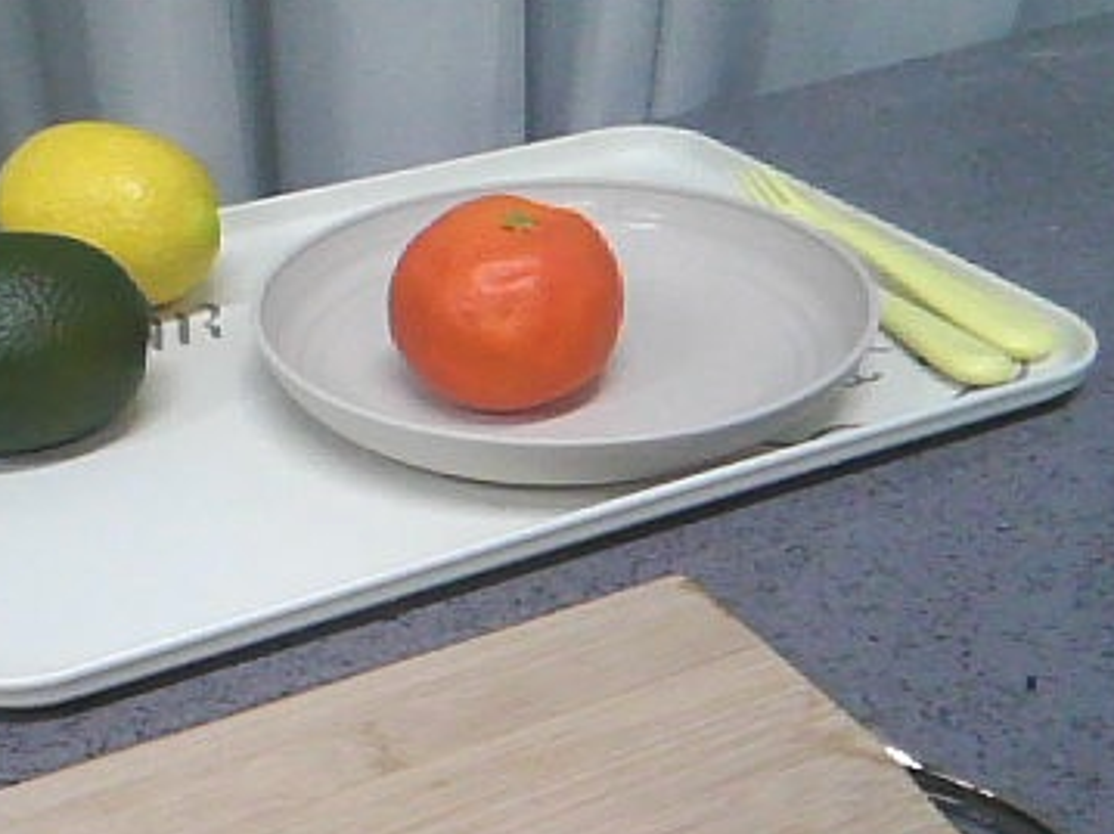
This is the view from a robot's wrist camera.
closer one? the plate at (752, 314) / the tray at (221, 525)
The tray.
How much jaw opening does the orange at (504, 286) require in cm? Roughly is fine. Write numbers in words.
Seven centimetres.
How far from the camera would you say the orange at (504, 286) is in cm? Roughly is fine. Write numbers in words.
Forty-four centimetres.
How far apart, point to point, are the tray at (221, 525) and the plate at (752, 314) in cm? Roughly is fine. Write numbers in words.
Twenty-one centimetres.
